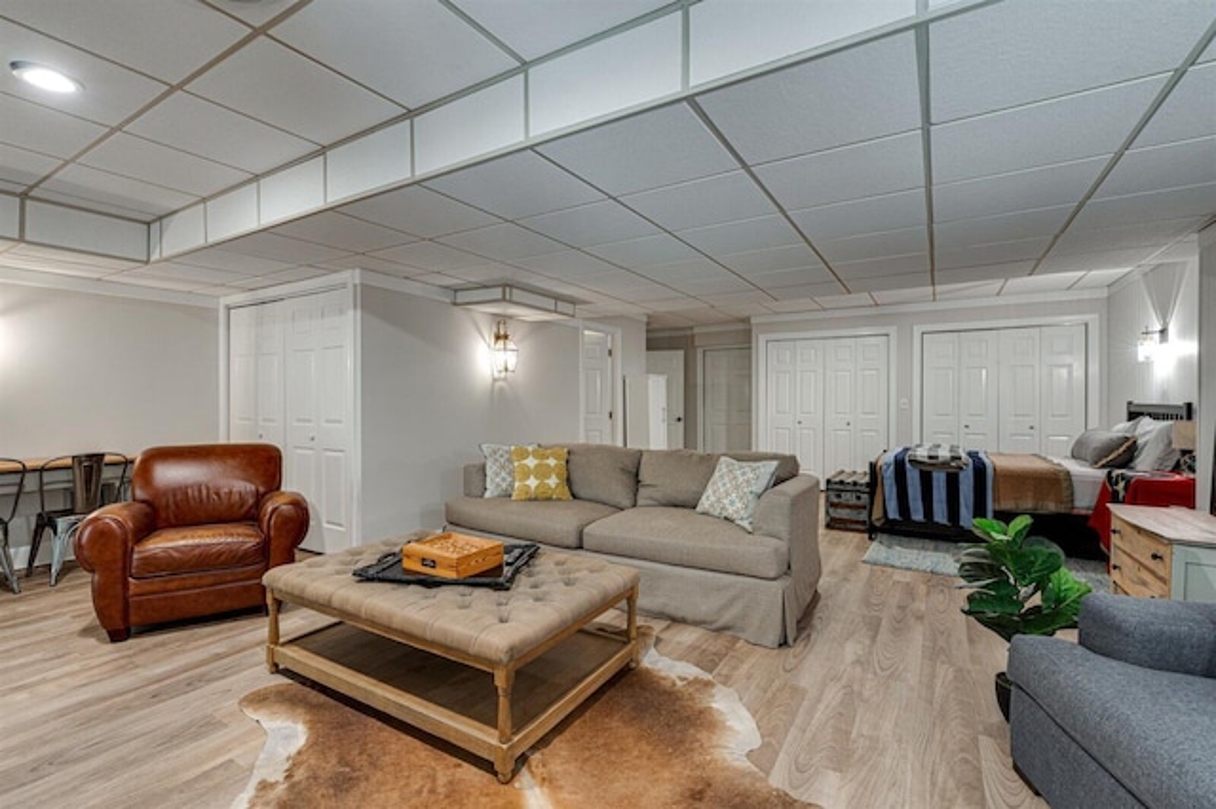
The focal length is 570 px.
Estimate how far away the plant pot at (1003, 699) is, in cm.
215.6
